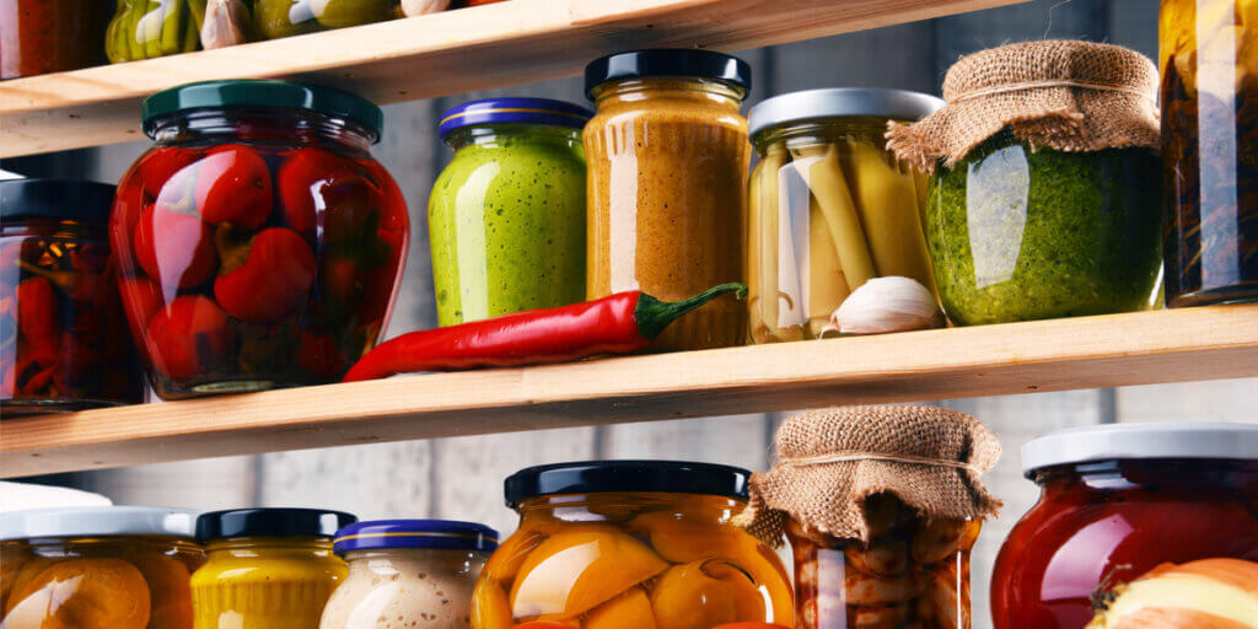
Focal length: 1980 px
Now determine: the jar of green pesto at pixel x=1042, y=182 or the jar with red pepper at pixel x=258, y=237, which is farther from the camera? the jar with red pepper
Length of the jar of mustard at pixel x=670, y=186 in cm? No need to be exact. 12 cm
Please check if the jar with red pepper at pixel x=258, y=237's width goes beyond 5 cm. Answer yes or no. yes
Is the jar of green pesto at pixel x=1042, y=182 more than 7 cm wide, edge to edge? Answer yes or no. yes
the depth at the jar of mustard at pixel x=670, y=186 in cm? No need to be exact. 80 cm
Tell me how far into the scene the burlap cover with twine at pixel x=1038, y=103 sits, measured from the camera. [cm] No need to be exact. 72 cm
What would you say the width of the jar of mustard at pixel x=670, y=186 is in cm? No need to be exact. 6 cm
